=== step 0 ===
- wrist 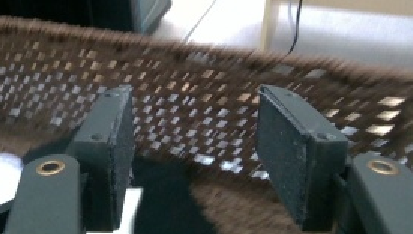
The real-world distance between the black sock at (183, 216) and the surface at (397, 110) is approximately 147 millimetres.
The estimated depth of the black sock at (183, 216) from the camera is 227 millimetres.
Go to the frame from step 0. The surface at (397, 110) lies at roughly 200 millimetres from the camera.
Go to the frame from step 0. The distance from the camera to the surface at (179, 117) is 254 millimetres.
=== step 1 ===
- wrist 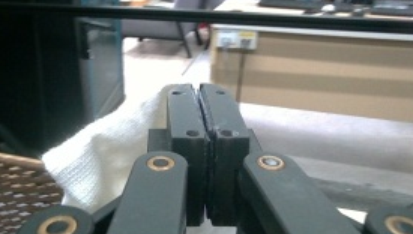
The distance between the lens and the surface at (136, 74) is 2782 millimetres.
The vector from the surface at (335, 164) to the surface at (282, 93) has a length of 515 millimetres.
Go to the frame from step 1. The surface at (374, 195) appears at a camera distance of 1524 millimetres.
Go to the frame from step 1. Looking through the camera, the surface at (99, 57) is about 1678 millimetres away.
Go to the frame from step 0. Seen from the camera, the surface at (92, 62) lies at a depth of 238 millimetres.
